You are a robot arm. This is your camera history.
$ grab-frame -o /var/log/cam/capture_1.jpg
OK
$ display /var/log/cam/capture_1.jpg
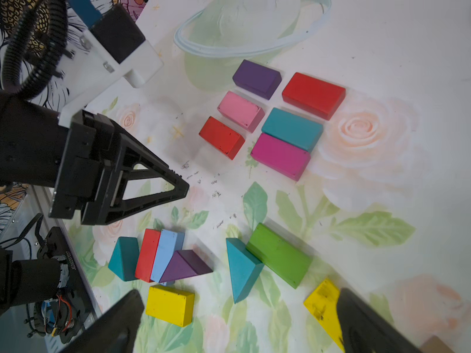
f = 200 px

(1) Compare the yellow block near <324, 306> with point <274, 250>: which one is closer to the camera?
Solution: the yellow block near <324, 306>
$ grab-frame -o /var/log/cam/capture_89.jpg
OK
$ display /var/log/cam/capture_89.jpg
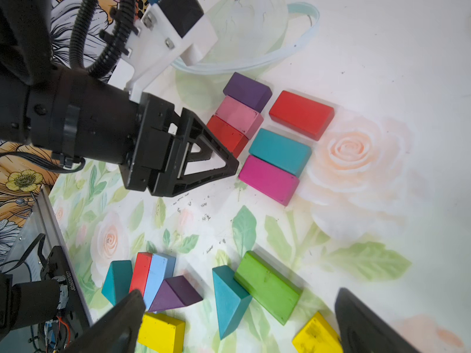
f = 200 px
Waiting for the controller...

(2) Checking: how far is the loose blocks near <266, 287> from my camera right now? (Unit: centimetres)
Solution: 17.7 centimeters
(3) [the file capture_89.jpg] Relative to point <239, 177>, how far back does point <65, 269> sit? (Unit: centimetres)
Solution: 14.0 centimeters
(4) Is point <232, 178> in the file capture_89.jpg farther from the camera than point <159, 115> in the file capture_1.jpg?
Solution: no
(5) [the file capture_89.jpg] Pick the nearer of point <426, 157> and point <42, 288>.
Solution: point <426, 157>
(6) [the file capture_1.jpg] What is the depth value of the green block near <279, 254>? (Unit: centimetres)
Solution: 18.8 centimeters
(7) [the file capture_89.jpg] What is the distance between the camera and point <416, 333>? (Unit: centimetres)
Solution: 13.4 centimeters
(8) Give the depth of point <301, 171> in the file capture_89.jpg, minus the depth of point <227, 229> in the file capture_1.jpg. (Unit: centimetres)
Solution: -3.6 centimeters
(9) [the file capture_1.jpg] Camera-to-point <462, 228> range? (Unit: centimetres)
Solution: 14.8 centimeters
